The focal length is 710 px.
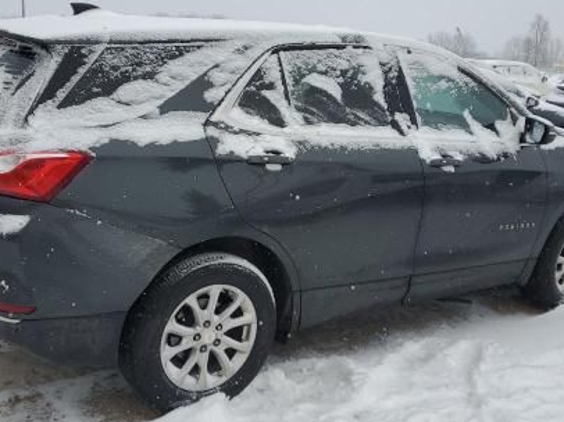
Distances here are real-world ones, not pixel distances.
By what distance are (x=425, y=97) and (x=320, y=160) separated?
88 cm

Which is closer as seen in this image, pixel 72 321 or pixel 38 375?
pixel 72 321

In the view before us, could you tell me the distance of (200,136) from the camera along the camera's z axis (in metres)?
2.90

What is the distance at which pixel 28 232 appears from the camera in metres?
2.59

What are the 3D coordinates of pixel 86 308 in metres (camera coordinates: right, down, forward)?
(-0.76, 0.38, 2.73)

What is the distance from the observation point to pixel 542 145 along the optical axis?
13.9 feet

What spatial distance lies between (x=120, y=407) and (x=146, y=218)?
3.20 feet

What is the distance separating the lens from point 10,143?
259cm

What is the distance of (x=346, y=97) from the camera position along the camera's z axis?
343cm

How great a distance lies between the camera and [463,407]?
3299 millimetres

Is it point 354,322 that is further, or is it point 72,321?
point 354,322

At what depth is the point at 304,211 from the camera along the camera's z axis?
318 cm

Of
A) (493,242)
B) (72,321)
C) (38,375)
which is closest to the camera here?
(72,321)

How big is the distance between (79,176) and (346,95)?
4.60ft

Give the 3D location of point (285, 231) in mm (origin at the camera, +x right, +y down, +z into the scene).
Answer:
(15, 89, 3137)

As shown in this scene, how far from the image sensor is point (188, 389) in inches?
121

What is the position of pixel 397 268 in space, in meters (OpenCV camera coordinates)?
(0.59, 0.29, 3.63)

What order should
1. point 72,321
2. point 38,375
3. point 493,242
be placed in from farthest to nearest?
1. point 493,242
2. point 38,375
3. point 72,321

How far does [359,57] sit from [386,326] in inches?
64.8

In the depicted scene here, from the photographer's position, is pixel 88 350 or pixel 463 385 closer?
pixel 88 350

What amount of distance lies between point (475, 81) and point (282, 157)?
157cm

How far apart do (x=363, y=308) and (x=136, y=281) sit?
4.27 feet

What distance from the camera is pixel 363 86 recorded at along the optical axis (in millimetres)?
3511
